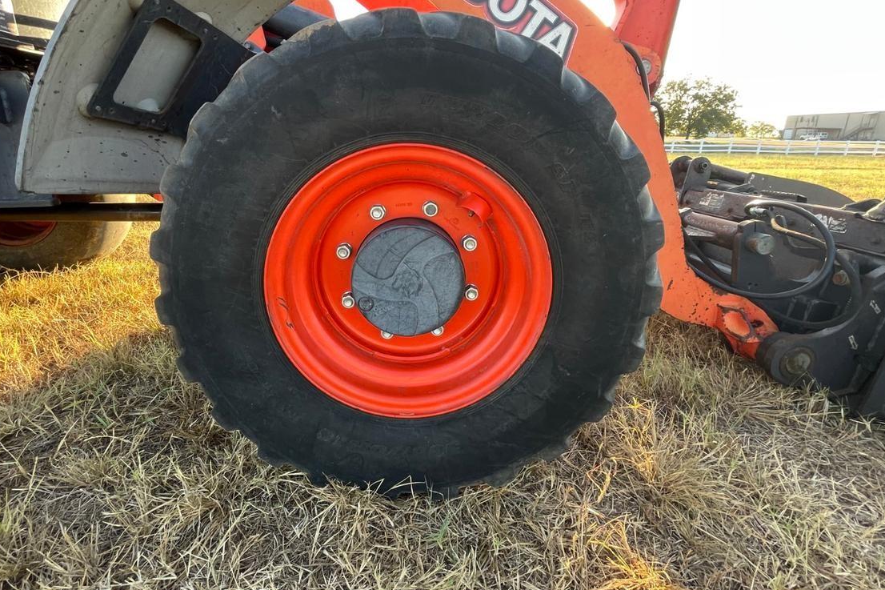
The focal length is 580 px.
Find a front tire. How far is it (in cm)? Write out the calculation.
Pixel: (327, 190)
Opposite edges: (151, 242), (651, 259)
Apparent size = sqrt((651 - 151)**2 + (259 - 242)**2) = 500 px
Physical size ~ 87.6 cm
Distance from the camera = focal length * physical size / apparent size = 580 * 87.6 / 500 = 101.6 cm
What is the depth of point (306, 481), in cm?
109.9
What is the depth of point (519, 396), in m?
1.044
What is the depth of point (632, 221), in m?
0.976
